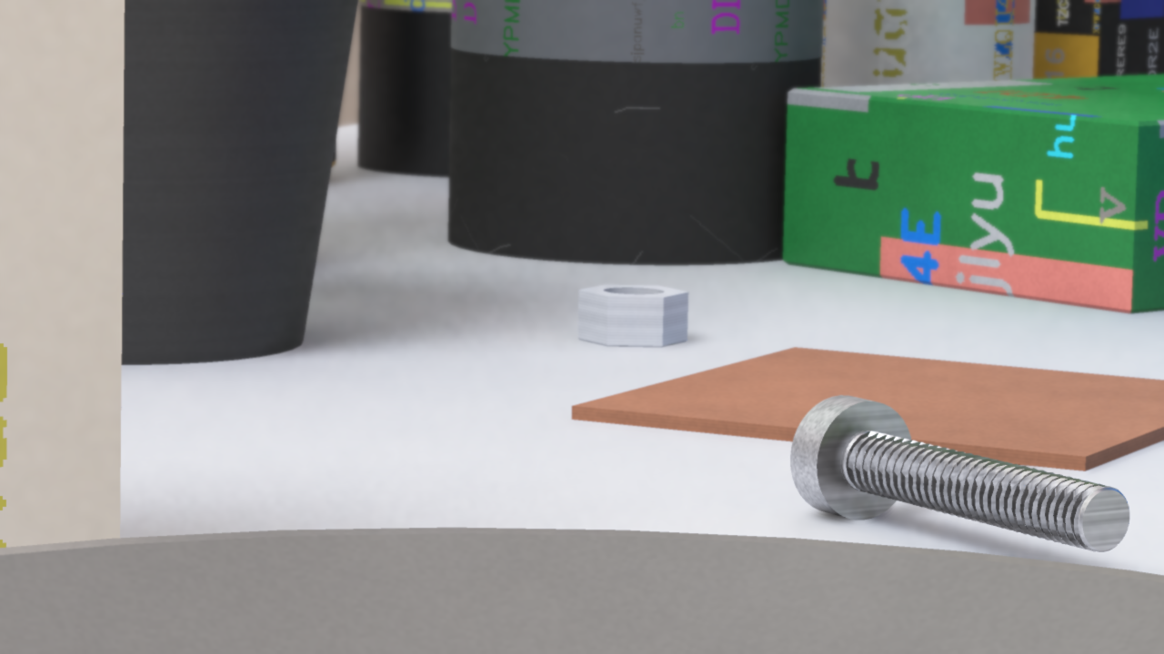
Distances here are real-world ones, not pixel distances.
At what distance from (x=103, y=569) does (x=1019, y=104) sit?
0.436 metres

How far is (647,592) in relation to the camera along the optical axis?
344 mm

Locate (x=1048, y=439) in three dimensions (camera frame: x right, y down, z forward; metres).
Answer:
(0.066, 0.016, 0.556)

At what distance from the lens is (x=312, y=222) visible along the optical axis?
64.2cm

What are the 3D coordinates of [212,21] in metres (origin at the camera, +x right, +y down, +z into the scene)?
(-0.057, -0.047, 0.613)

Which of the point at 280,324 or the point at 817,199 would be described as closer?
the point at 280,324

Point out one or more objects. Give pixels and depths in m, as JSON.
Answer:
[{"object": "bolt", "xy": [887, 468], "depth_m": 0.489}]

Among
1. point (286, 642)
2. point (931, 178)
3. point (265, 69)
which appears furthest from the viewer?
point (931, 178)

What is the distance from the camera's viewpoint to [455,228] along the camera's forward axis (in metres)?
0.805

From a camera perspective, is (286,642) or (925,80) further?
(925,80)

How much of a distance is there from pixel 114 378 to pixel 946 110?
392 mm

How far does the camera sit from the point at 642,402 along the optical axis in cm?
58.2

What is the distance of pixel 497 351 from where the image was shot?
0.650 metres

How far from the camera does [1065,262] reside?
0.729m

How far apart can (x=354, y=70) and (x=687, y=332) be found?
176.20 inches

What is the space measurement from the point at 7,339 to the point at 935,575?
93 millimetres

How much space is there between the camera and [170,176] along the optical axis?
0.617 m

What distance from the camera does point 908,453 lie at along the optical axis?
0.487 metres
